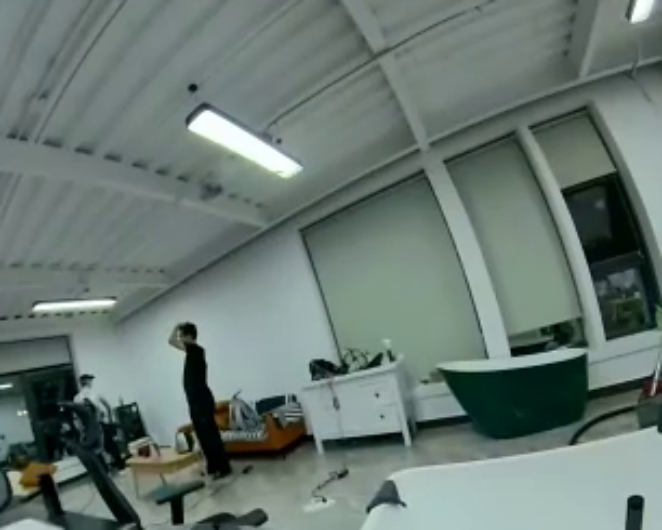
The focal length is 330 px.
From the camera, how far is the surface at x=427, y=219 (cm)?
That's 349.5 cm.
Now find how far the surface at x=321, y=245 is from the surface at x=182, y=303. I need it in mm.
Looks like 2264 mm.
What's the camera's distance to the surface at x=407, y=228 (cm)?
That's 355.6 cm.
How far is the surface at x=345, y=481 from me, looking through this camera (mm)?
I'd say 2194 mm.
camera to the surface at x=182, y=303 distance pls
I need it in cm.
The camera is 446.6 cm from the surface at x=182, y=303.
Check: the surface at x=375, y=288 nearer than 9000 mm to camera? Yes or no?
yes
